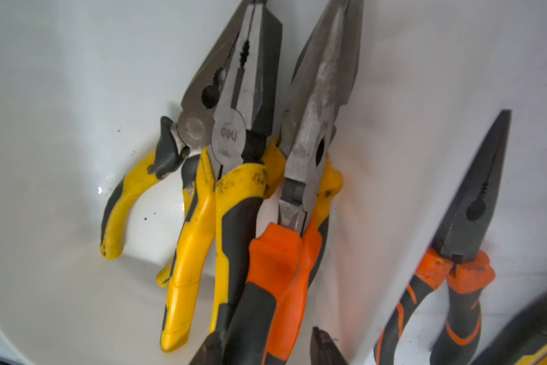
Question: For alignment with the pliers near (454, 260), how should the TCP move across and up or down in its own frame, in inches? Positive means right and up.
Answer: 3.9, 0.3

